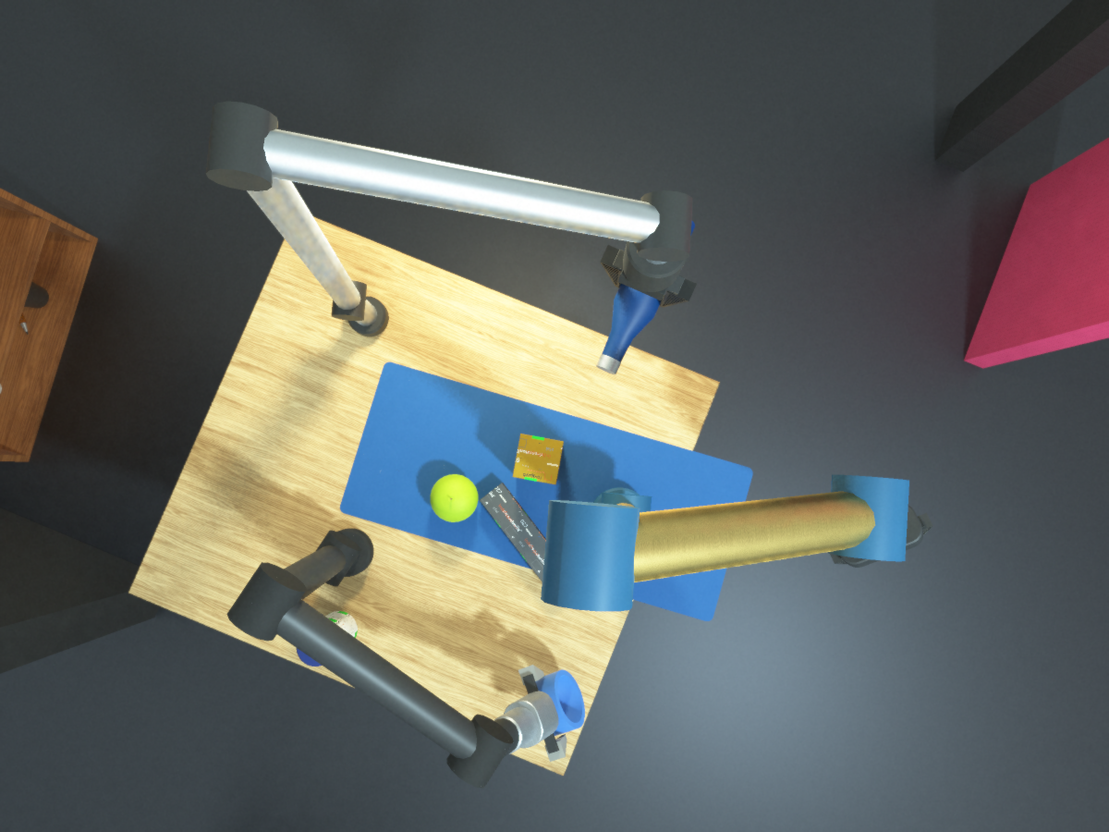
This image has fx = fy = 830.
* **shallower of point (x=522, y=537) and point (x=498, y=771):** Point (x=522, y=537)
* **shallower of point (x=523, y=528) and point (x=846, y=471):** Point (x=523, y=528)
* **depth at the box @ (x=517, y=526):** 4.7ft
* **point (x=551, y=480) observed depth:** 4.4ft
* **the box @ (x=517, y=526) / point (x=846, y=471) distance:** 3.9ft
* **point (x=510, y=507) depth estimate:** 4.7ft
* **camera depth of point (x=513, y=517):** 4.7ft
